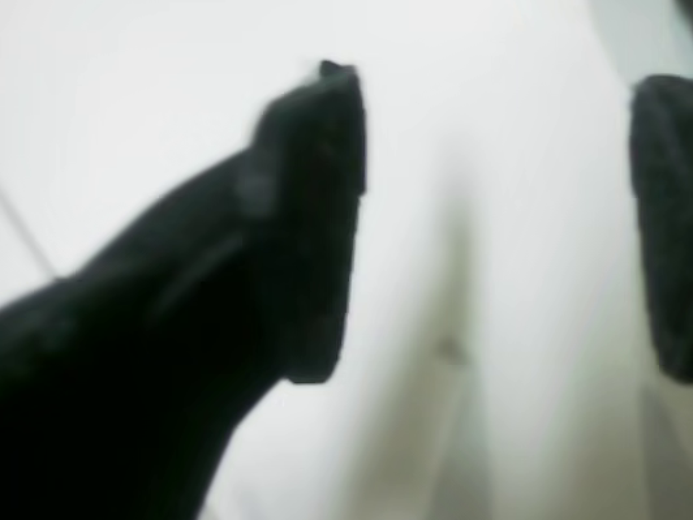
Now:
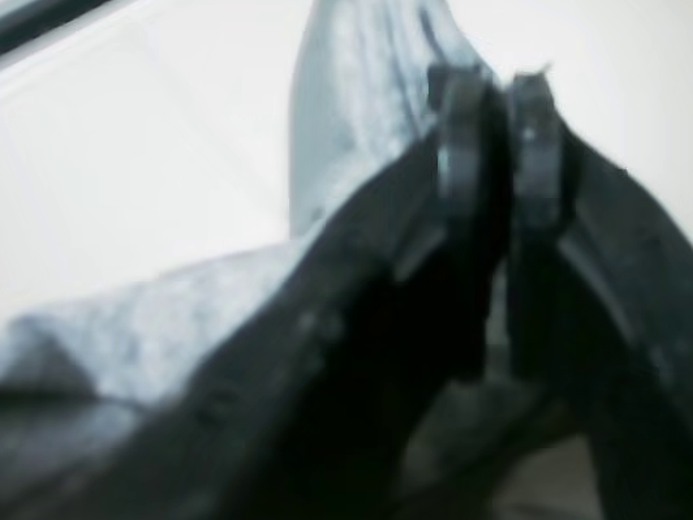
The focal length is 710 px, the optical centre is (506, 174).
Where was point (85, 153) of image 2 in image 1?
out of view
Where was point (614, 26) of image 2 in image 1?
out of view
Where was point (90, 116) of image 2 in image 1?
out of view
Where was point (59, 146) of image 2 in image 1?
out of view
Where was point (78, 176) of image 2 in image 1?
out of view
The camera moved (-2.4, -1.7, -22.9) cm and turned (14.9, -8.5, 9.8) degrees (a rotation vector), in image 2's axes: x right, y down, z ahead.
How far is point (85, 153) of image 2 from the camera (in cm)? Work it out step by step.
Match in image 1: out of view, so can't triangulate
Depth ≈ 48.8 cm
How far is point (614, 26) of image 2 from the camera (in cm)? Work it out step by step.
Match in image 1: out of view, so can't triangulate
Depth ≈ 55.6 cm
